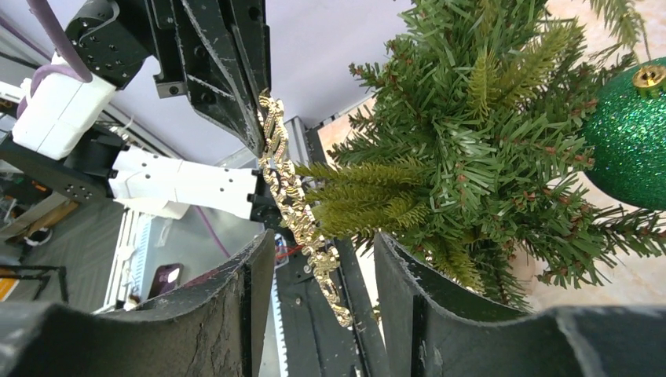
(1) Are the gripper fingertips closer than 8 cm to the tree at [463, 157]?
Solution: No.
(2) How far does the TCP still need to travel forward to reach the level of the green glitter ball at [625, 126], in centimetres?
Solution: 4.4 cm.
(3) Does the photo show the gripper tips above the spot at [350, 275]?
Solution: Yes.
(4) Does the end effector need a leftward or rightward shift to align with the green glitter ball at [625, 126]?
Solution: Right.
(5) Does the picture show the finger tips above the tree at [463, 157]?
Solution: No.
